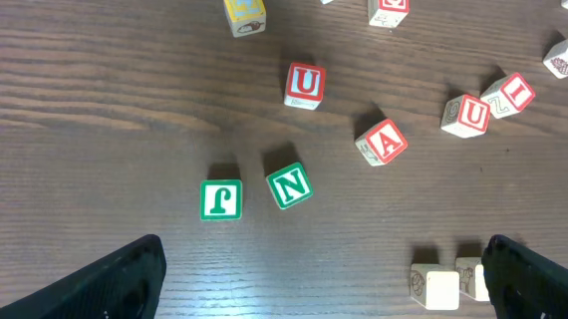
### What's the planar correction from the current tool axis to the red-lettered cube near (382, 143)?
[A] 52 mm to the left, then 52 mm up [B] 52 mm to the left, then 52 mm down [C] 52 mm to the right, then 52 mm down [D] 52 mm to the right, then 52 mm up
C

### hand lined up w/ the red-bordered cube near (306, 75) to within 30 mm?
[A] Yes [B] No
A

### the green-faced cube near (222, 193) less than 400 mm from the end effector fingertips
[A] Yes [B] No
A

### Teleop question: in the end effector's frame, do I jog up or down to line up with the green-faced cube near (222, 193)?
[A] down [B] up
A

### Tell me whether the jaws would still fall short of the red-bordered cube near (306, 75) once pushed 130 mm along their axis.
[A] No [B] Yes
B

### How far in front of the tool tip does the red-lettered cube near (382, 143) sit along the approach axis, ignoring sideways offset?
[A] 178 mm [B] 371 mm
A

